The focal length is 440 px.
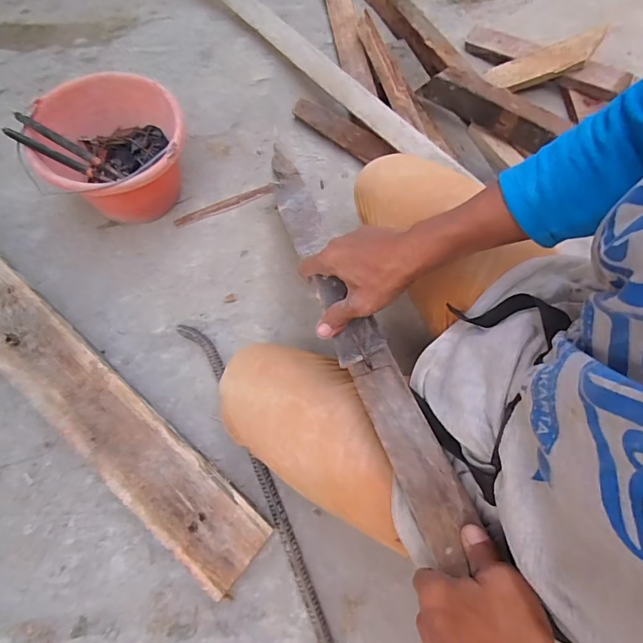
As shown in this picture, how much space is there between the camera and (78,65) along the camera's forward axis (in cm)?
96.2

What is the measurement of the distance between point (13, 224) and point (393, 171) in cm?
68.4

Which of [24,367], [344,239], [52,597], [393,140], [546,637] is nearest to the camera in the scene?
[546,637]

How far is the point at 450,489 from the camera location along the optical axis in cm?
39.5

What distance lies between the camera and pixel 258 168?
0.874 meters

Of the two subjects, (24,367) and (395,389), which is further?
(24,367)

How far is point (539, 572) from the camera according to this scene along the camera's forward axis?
0.271 m

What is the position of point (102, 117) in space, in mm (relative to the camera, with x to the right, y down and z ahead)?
(-390, -363, 789)

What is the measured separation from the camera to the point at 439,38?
0.943 meters

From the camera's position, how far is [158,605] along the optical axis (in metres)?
0.607

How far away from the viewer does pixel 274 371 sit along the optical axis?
1.860 feet

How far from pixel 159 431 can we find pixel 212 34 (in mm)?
889

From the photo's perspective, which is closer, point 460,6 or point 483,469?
point 483,469

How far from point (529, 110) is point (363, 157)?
0.304 metres

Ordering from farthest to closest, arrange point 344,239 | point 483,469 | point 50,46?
point 50,46, point 344,239, point 483,469

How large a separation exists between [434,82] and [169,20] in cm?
64.1

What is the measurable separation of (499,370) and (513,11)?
101.6 cm

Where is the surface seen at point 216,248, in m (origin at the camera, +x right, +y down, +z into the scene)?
(-0.193, -0.133, 0.812)

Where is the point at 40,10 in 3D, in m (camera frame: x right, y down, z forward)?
(-0.658, -0.729, 1.041)

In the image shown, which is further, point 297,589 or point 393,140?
point 393,140

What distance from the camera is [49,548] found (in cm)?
62.2

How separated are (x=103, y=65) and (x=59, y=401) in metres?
0.746

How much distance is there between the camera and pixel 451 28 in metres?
1.031
